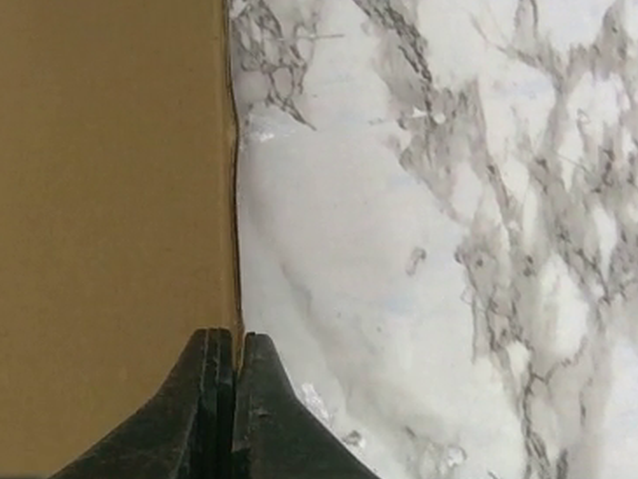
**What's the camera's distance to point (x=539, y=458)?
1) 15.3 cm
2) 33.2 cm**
2

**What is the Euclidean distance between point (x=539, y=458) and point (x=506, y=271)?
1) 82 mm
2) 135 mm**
1

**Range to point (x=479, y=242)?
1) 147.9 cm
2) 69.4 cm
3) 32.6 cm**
3

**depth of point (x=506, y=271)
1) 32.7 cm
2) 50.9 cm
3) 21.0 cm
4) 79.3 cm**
1

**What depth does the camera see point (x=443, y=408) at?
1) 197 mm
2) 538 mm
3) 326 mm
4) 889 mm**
3

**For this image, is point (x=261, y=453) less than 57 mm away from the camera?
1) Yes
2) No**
2

